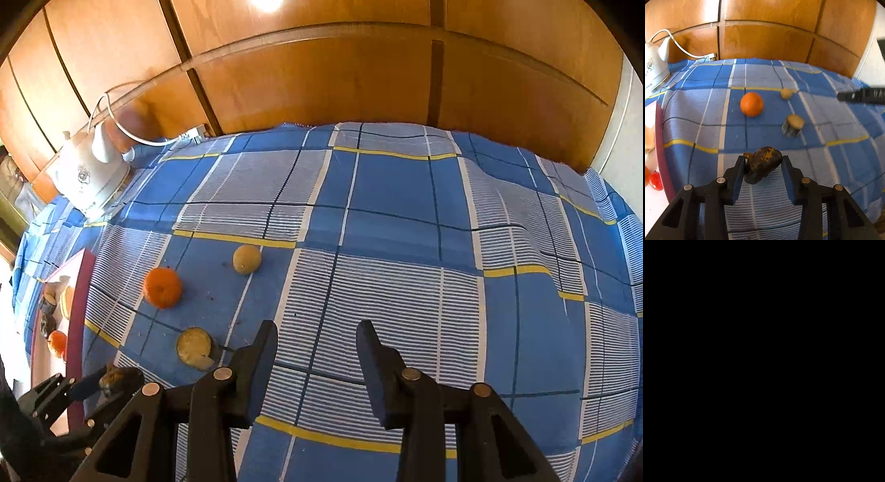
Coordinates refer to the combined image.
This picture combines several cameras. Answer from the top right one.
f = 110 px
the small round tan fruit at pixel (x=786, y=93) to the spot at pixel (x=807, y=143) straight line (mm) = 119
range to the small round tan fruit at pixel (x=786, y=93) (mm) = 244
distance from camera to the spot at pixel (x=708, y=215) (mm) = 38
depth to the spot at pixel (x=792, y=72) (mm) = 358
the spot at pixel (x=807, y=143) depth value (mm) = 180
